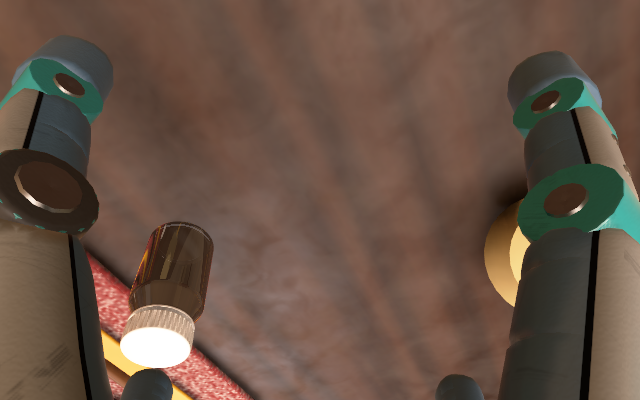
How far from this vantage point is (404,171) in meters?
0.299

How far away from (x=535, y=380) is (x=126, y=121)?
0.264 metres

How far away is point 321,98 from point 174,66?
85mm

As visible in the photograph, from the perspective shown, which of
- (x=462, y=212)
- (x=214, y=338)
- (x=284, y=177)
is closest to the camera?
(x=284, y=177)

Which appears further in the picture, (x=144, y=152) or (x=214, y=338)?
(x=214, y=338)

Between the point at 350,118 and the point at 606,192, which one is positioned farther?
the point at 350,118

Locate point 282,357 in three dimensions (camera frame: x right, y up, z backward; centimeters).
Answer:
(-3.6, -15.1, -41.8)

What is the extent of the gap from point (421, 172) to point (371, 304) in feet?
0.455

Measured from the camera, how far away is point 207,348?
0.401 m

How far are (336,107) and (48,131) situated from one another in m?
0.211

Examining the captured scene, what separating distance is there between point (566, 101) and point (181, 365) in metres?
0.398

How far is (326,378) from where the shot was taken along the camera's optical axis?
44.6 cm

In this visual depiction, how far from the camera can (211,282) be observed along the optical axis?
0.350 m

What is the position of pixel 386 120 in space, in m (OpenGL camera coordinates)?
(0.042, 0.050, -0.275)

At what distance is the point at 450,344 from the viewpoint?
427 mm

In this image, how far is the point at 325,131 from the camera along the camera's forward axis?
0.276m

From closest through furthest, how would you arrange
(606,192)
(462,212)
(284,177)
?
1. (606,192)
2. (284,177)
3. (462,212)

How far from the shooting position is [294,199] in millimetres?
306

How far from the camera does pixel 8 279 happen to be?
49 mm

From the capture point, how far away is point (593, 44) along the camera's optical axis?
256mm

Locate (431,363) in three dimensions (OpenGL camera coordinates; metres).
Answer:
(0.113, -0.166, -0.445)

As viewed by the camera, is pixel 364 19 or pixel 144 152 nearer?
pixel 364 19

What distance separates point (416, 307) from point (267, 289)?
0.440ft
